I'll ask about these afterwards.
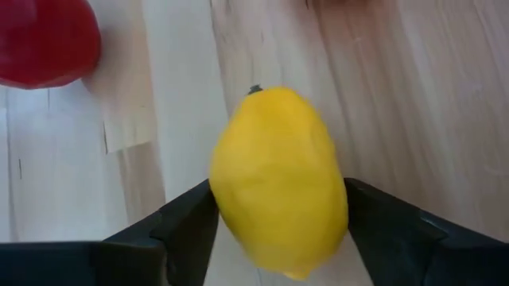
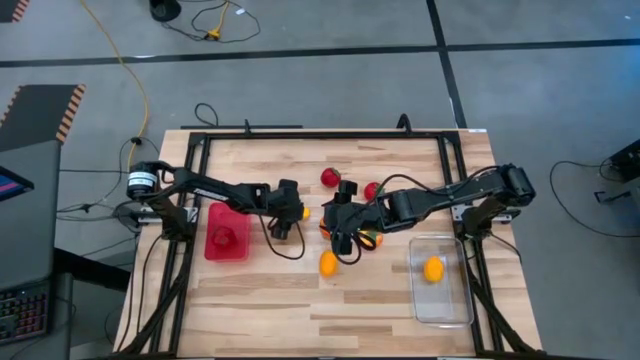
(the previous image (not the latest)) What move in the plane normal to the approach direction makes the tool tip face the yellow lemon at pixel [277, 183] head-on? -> Aligning the claw with the yellow lemon at pixel [277, 183] in the gripper's own frame takes 4 mm to the left and 18 mm up.
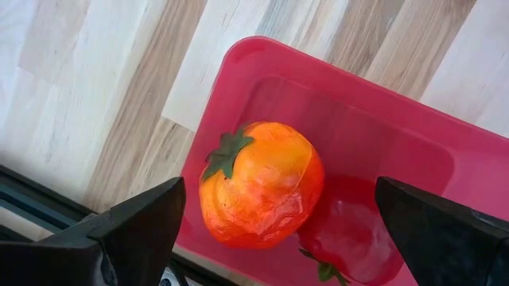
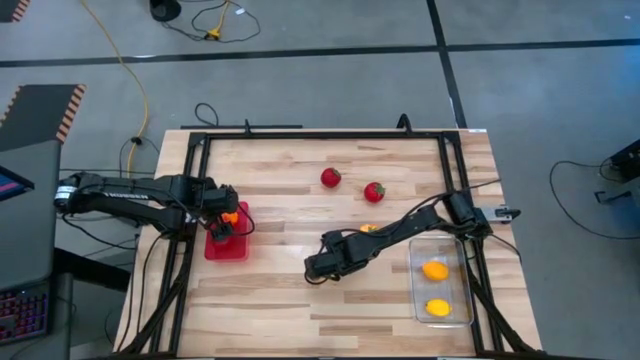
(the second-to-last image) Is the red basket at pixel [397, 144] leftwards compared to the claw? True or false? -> false
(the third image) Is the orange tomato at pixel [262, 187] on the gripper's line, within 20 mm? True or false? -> true
